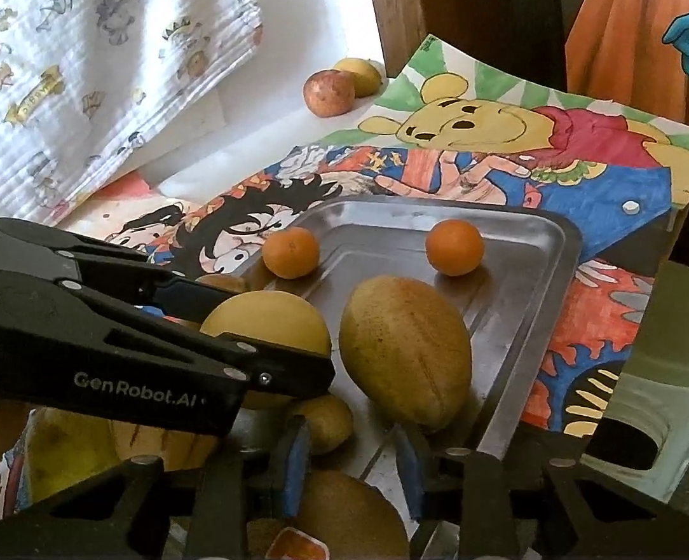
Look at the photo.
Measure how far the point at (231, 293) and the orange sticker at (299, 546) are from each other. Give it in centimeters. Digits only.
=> 13.5
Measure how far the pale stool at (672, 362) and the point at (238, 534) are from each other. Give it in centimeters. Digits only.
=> 59.5
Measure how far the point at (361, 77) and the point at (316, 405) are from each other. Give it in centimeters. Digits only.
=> 51.5
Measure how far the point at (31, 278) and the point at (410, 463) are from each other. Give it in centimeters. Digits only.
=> 12.3
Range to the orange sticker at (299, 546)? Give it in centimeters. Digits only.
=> 11.3
